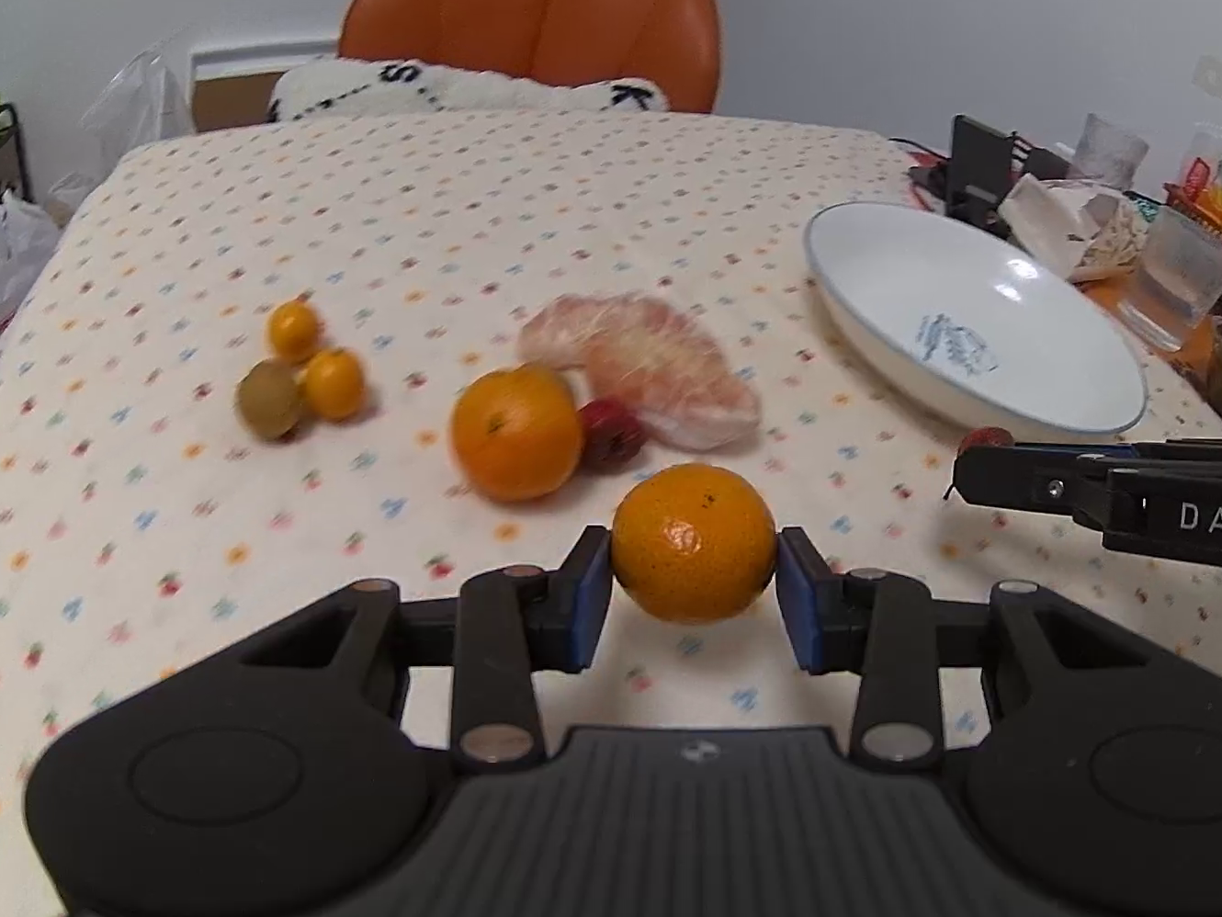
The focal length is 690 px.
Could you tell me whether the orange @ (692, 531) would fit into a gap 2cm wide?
Nope
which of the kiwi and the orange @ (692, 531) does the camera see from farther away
The kiwi
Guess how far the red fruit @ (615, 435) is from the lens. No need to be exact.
~23cm
